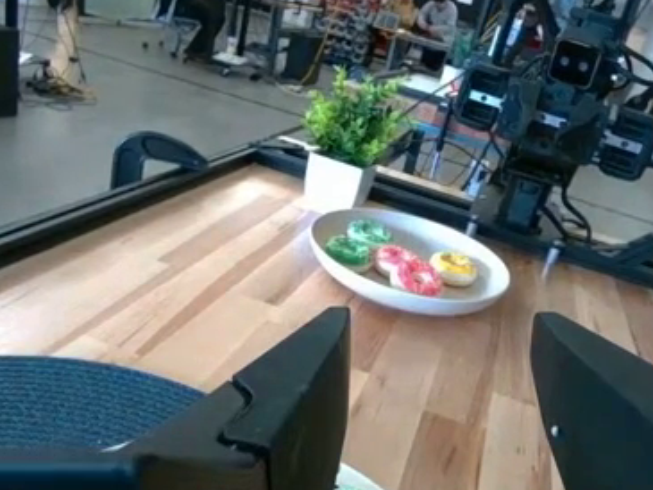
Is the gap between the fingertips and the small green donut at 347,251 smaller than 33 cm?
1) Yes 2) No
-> 2
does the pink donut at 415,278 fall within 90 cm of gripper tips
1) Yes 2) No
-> 1
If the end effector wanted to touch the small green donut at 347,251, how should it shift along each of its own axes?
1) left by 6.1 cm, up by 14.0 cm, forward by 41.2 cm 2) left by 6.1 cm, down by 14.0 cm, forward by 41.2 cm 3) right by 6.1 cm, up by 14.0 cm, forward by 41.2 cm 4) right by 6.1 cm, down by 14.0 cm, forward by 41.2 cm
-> 2
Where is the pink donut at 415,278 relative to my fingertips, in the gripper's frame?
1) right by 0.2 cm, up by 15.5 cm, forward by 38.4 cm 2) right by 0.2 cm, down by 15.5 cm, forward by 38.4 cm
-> 2
